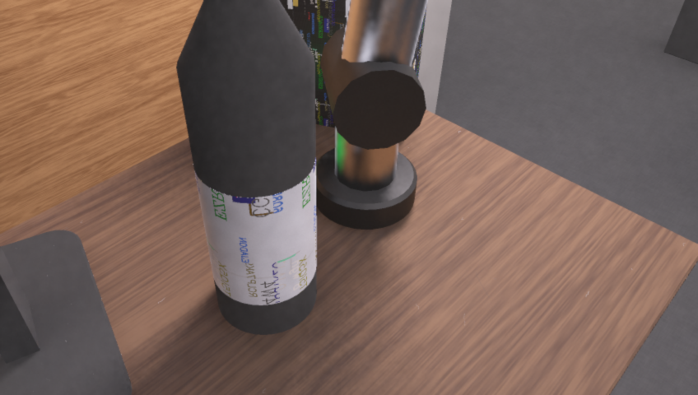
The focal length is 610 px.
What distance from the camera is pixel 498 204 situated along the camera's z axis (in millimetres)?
647

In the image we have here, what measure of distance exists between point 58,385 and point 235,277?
156 mm

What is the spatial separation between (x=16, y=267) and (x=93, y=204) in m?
0.10

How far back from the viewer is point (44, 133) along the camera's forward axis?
0.90m

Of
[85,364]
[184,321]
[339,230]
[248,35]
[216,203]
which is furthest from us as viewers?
[339,230]

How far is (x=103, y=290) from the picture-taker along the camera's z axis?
1.788ft

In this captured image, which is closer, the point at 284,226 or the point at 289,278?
the point at 284,226

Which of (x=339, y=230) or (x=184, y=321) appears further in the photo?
(x=339, y=230)

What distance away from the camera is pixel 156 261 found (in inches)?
22.54

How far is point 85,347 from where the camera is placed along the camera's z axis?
19.23 inches

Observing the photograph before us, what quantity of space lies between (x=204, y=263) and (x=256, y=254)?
0.14 metres

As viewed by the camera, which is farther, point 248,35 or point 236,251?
point 236,251

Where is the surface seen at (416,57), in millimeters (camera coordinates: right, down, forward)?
(74, -154, 673)

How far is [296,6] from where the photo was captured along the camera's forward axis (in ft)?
2.13

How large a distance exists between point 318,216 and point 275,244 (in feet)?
0.59

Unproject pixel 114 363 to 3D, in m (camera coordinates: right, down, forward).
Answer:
(-0.184, 0.130, 0.479)

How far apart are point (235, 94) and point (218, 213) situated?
10.4 cm

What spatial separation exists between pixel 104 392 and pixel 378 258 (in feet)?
0.86

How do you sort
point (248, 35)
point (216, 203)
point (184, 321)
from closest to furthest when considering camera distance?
point (248, 35) < point (216, 203) < point (184, 321)

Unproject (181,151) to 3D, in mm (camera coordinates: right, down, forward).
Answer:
(-192, -53, 699)

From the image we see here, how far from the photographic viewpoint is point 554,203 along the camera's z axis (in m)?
0.65

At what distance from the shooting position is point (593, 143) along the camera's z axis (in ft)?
6.81

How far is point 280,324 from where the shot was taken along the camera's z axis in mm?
510
